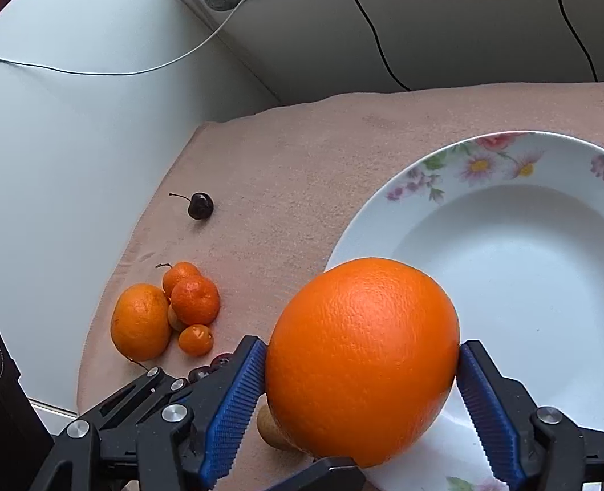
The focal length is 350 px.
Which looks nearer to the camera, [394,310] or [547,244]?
[394,310]

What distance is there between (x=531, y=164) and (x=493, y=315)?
0.08m

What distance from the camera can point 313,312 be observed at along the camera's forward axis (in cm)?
10.6

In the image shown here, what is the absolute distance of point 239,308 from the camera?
10.38 inches

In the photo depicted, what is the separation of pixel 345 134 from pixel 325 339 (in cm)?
21.7

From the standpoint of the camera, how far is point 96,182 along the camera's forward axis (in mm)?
417

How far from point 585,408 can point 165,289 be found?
1.034 feet

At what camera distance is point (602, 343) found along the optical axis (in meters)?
0.10

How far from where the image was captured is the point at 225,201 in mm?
351

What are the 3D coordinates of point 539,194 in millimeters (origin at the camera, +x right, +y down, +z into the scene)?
(113, -26, 140)

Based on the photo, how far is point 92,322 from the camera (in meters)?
0.43

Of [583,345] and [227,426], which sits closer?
[227,426]

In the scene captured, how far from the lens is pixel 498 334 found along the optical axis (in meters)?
0.14

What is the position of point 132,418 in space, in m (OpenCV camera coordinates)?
(-0.076, 0.072, 0.126)

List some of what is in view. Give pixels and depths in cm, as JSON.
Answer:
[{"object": "large round orange", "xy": [362, 359], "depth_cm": 9.2}]

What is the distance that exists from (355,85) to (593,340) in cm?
45.4

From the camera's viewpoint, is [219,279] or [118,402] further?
[219,279]

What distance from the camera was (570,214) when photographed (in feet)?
0.42
